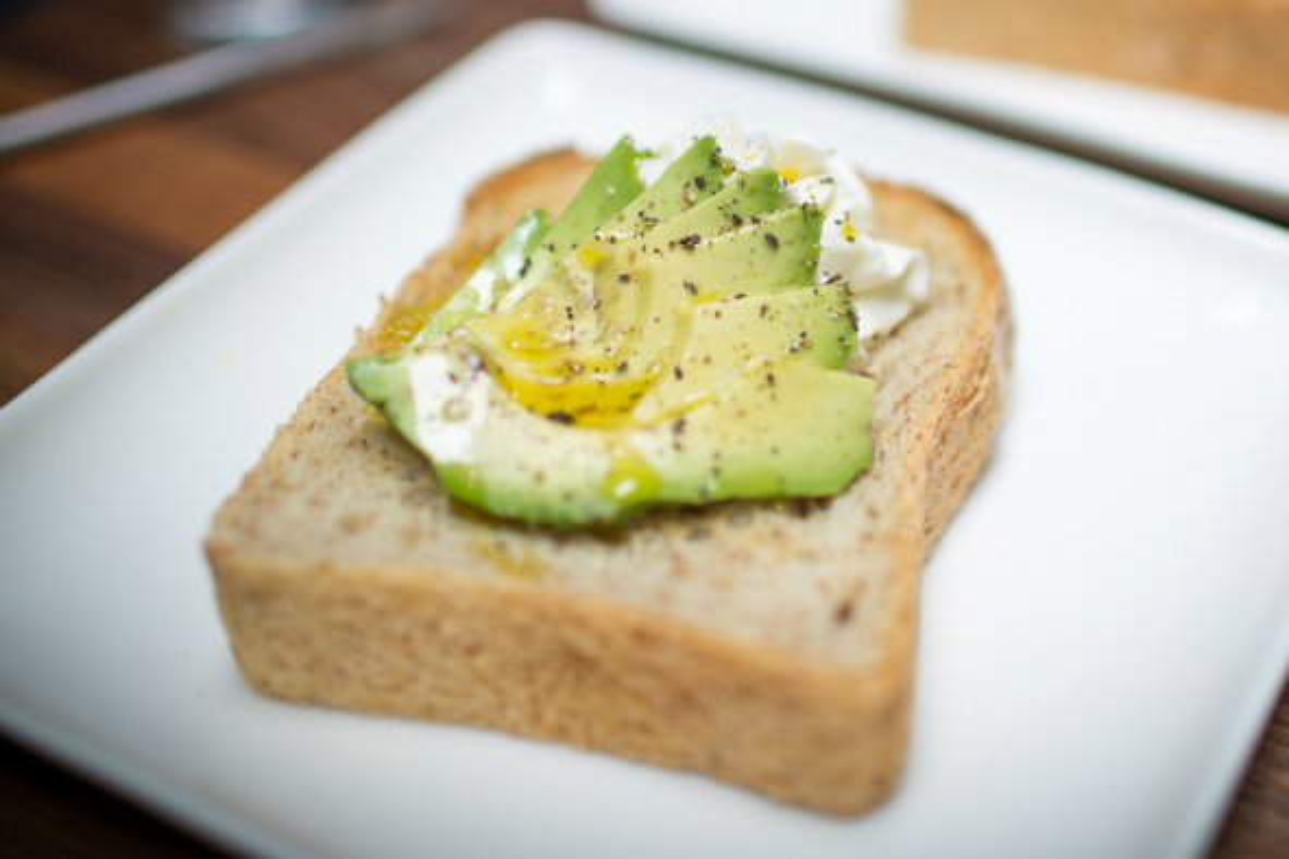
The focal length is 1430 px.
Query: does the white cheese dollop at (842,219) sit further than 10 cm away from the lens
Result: yep
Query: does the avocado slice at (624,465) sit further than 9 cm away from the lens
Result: yep
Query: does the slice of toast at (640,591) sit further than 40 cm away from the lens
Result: nope
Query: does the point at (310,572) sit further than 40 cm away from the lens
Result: nope
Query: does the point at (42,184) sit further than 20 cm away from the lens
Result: yep
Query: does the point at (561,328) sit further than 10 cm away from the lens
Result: yep
